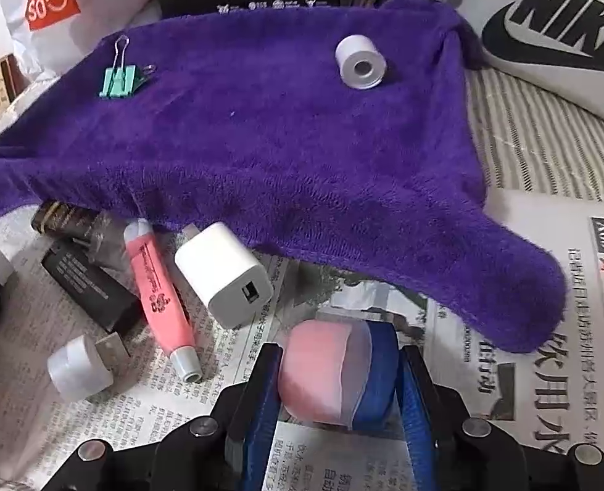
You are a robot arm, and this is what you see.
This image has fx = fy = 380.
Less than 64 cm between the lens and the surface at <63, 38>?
yes
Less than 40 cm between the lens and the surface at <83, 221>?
yes
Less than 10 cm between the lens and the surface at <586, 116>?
no
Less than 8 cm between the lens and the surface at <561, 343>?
no
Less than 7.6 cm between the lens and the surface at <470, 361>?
no
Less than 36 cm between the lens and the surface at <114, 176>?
yes
